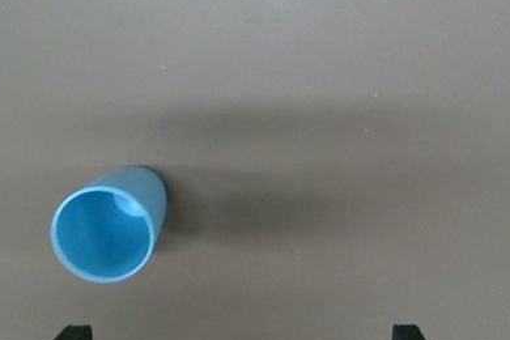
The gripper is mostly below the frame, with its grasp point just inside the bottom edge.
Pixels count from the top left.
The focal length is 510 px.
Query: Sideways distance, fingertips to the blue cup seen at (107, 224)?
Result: left 15cm
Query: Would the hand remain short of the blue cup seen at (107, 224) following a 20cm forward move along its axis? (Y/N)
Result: Y
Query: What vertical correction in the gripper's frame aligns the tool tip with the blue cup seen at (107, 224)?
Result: down 4cm
